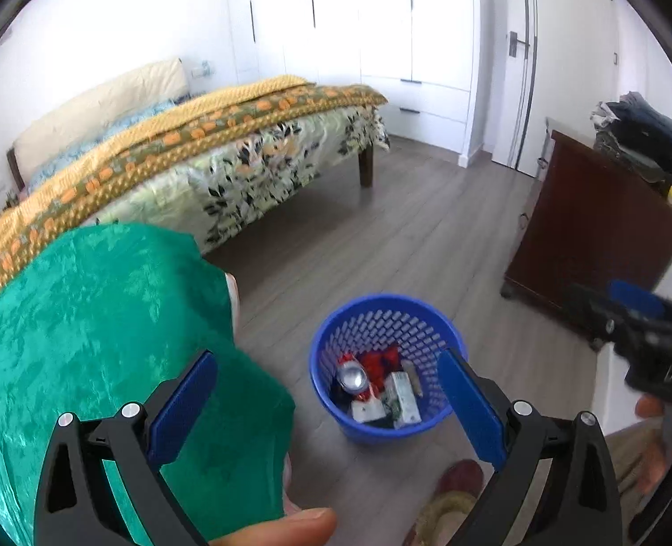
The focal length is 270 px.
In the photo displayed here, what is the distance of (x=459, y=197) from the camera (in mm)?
1237

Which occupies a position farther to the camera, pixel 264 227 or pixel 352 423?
pixel 264 227

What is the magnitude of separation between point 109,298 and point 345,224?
935 millimetres

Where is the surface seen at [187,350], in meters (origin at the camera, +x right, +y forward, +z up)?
(-0.120, 0.190, -0.062)

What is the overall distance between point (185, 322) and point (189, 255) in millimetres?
135

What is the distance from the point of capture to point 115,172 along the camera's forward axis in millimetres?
442

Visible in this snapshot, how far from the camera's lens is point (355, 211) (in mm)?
1147

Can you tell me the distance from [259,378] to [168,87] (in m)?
2.569

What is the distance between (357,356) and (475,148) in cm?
167.7

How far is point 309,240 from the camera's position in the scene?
1.016 metres

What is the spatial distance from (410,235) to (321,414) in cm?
72.4

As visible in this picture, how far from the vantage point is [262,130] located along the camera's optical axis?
69.3 cm

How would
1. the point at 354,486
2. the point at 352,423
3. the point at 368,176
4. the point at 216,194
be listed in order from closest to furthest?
the point at 352,423, the point at 354,486, the point at 216,194, the point at 368,176

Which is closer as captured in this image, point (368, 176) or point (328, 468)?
point (328, 468)

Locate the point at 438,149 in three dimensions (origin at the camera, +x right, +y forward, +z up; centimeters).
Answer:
(67.8, 157.7, 81.3)

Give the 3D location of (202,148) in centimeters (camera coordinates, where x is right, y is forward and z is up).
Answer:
(-33.7, 58.2, 31.8)

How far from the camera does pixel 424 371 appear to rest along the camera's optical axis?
1.775 ft

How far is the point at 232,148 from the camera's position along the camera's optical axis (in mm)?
640

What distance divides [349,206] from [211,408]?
3.546 ft

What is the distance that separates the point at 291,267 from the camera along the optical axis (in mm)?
915

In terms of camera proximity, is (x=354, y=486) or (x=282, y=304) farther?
(x=282, y=304)

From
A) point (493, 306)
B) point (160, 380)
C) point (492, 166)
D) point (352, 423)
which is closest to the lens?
point (160, 380)

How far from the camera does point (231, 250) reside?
98.9 centimetres
